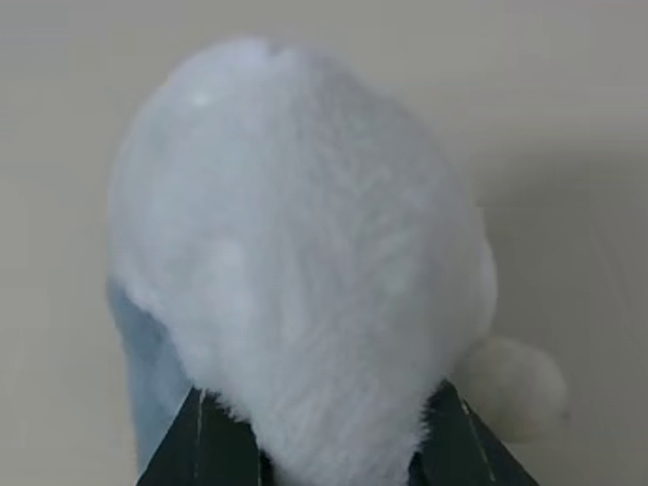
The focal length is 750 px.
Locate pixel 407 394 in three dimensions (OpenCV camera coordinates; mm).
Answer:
(8, 14, 69)

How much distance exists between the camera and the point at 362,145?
7.5 centimetres

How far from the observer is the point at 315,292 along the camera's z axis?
6.8 cm

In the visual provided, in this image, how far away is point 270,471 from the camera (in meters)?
0.07

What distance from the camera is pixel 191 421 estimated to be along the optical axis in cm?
6.7

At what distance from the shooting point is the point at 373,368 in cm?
6.8

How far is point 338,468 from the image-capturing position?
0.07m

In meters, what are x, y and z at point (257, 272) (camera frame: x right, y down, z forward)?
(-0.006, 0.003, 0.069)

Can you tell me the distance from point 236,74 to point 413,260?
0.090ft

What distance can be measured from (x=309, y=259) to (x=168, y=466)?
2.3cm

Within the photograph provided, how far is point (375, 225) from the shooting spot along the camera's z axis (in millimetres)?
72

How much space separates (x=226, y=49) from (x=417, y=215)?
29mm

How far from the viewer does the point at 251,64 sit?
80 millimetres

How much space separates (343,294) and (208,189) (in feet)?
0.06

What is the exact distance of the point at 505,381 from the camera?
0.11 meters

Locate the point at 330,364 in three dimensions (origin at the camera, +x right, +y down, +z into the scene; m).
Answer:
(0.001, 0.011, 0.067)
